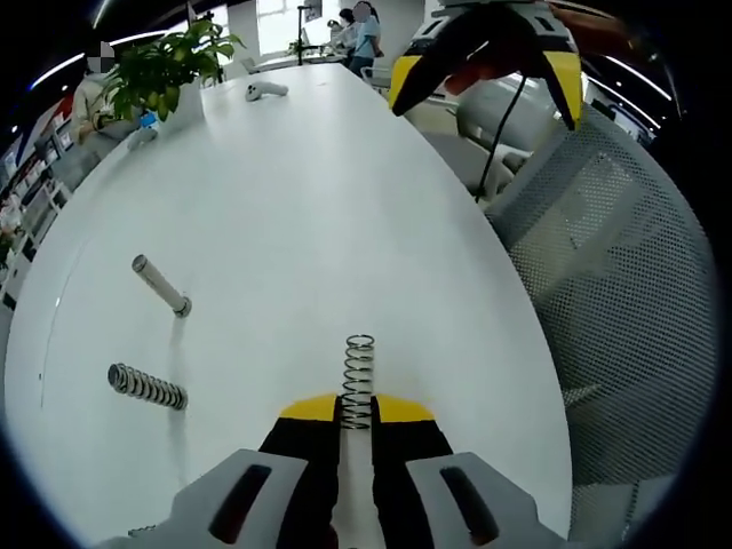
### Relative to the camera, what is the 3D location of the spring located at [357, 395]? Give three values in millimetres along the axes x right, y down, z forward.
-1, 60, 122

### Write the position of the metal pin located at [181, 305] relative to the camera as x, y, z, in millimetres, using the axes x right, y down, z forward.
-129, 15, 140

